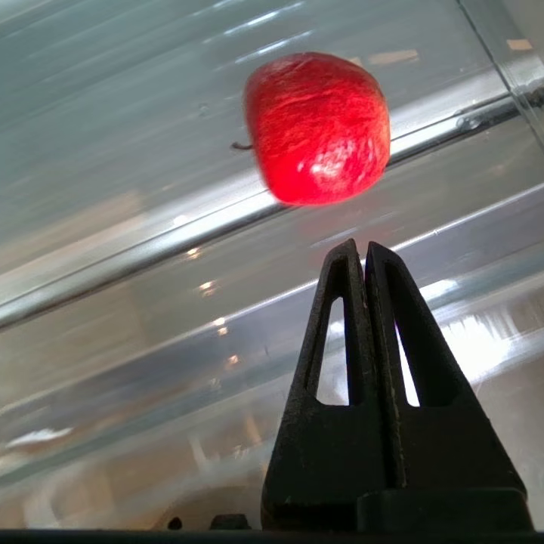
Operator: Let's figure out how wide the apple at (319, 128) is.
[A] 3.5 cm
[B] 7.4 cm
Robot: B
